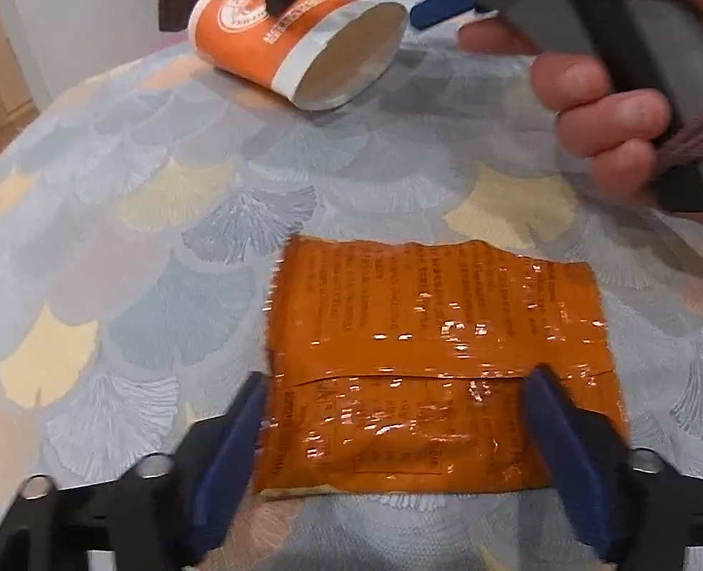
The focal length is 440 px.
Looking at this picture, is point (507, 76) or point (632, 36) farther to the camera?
point (507, 76)

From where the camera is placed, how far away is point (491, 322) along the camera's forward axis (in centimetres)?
12.2

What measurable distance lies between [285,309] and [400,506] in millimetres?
65

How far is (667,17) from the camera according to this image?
0.252 ft

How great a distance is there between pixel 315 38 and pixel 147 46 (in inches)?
61.34

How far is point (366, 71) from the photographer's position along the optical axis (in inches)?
8.70

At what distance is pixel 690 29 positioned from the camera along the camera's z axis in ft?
0.241

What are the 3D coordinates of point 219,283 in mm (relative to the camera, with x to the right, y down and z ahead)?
(-48, 0, 154)

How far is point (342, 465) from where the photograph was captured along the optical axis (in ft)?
0.350

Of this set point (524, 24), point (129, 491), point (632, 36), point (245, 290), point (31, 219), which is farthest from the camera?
point (31, 219)

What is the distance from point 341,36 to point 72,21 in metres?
1.574

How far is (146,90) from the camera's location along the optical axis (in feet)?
0.842

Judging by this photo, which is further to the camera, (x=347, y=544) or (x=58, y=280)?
(x=58, y=280)

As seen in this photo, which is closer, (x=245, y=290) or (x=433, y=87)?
(x=245, y=290)

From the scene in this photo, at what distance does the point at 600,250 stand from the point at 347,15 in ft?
0.519

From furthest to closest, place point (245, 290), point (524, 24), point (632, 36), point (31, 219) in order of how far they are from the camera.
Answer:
point (31, 219), point (245, 290), point (524, 24), point (632, 36)

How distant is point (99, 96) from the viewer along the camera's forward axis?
10.51 inches

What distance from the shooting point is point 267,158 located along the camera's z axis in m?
0.193

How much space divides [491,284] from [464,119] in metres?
0.104

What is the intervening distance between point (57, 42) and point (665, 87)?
1753 millimetres

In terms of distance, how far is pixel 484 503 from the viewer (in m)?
0.102

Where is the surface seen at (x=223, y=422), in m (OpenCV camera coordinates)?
(-0.028, 0.030, 0.091)

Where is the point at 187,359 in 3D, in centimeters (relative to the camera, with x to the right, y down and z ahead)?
(-5.4, 2.4, 13.8)
